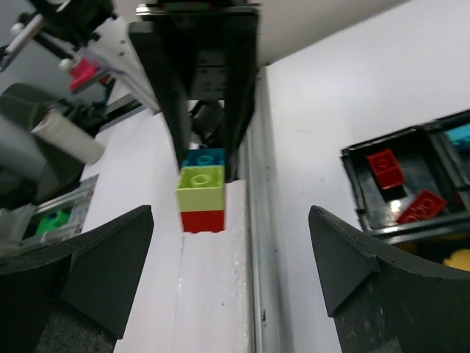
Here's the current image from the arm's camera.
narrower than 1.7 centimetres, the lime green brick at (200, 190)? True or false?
false

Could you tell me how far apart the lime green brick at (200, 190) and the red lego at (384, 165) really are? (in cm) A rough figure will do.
33 centimetres

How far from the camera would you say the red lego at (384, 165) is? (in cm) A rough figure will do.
43 centimetres

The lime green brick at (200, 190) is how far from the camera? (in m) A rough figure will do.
0.20 metres

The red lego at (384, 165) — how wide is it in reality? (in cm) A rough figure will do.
4 centimetres

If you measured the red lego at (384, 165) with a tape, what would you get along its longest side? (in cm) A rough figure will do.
5 centimetres

